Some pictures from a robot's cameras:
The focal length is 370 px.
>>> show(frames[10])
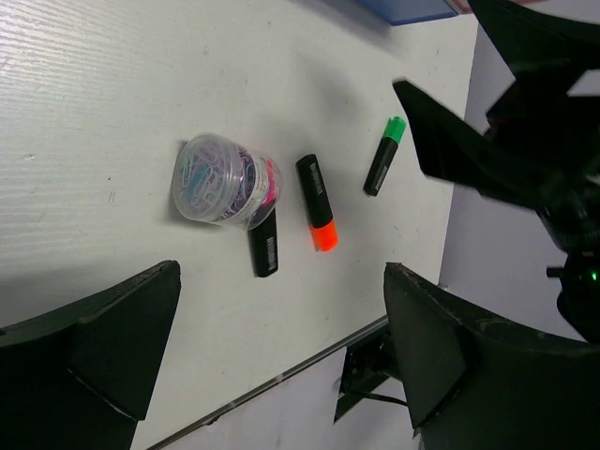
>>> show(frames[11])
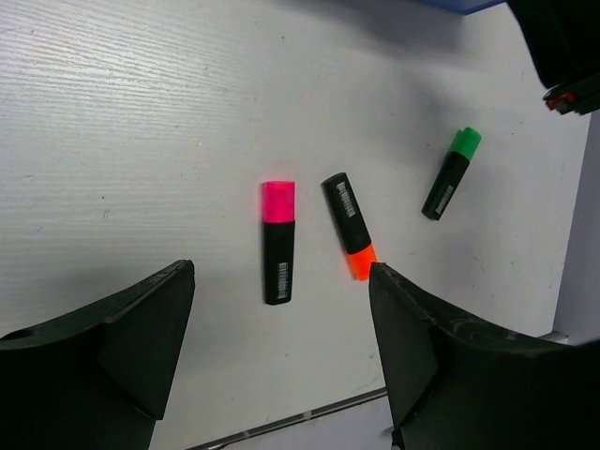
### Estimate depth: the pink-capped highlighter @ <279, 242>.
0.302 metres

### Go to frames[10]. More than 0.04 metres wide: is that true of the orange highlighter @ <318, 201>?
nope

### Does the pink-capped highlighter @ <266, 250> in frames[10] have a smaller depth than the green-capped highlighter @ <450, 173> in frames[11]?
yep

